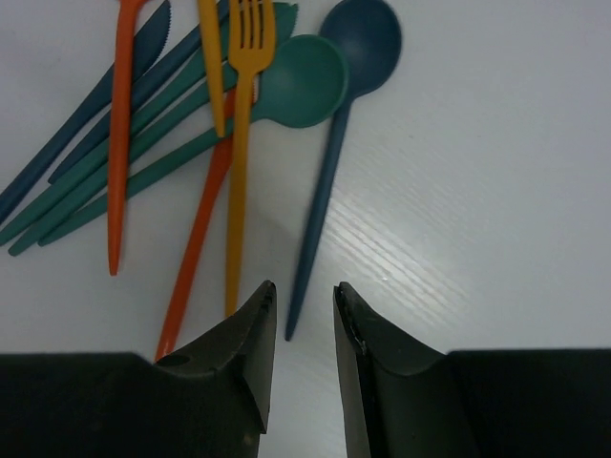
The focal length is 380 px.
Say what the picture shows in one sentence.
Dark gripper jaws are at the bottom edge of a view of colourful utensils, some overlapping, on a pale surface.
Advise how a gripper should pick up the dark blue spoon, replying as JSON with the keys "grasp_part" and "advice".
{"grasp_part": "handle", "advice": "Close the jaws across the slim handle, away from the other utensils, and lift gently."}
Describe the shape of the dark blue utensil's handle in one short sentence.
It is long, straight and slender.
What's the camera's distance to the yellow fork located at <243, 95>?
6.9 in
